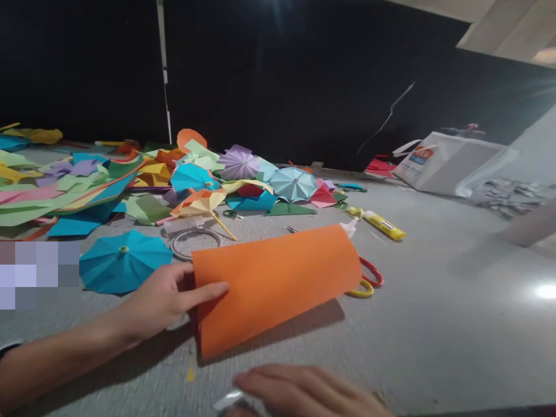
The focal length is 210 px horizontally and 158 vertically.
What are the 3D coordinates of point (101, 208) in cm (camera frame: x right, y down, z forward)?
(-33.3, 0.2, 36.7)

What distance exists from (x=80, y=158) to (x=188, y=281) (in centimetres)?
58.8

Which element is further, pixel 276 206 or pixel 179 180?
pixel 276 206

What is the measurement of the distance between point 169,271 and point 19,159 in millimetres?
631

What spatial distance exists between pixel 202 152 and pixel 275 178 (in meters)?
0.221

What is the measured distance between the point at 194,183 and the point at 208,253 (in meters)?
0.226

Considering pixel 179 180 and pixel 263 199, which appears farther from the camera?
pixel 263 199

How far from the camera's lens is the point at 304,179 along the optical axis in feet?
1.944

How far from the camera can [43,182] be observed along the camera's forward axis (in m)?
0.427

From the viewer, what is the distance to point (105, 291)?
264 mm

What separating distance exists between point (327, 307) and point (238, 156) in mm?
476

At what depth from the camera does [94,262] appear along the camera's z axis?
0.282m

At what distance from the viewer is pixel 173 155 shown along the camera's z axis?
20.67 inches

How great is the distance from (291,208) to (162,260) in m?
0.342

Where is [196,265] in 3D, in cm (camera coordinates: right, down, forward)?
(-10.2, 9.4, 26.3)

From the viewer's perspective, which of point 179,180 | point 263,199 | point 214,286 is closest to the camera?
point 214,286

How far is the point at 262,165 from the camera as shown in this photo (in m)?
0.679

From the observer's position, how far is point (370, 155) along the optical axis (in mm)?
940

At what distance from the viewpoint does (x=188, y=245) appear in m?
0.369

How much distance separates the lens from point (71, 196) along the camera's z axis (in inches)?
15.42

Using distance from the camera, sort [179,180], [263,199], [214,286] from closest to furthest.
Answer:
[214,286]
[179,180]
[263,199]

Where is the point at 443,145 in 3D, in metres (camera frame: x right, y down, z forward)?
(0.581, -0.300, 0.813)
